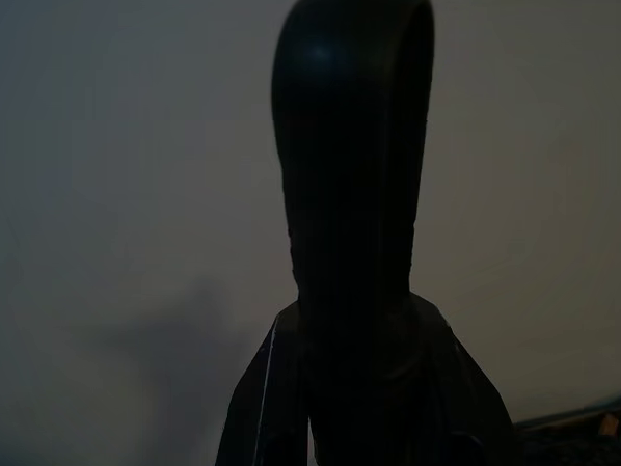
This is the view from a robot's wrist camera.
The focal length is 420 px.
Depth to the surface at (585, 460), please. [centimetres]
47.6 centimetres

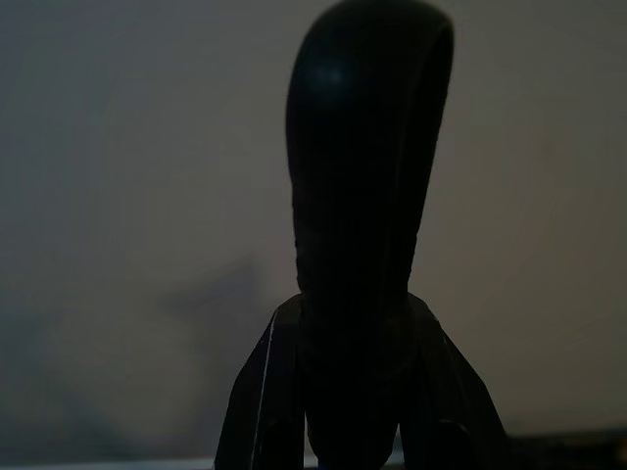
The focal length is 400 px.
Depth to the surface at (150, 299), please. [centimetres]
34.3 centimetres

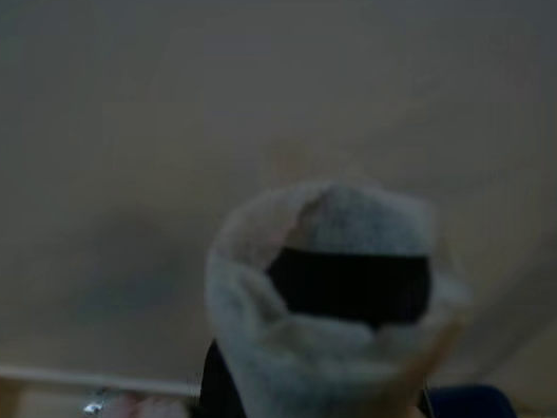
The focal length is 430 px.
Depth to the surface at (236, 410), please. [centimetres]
6.6 centimetres

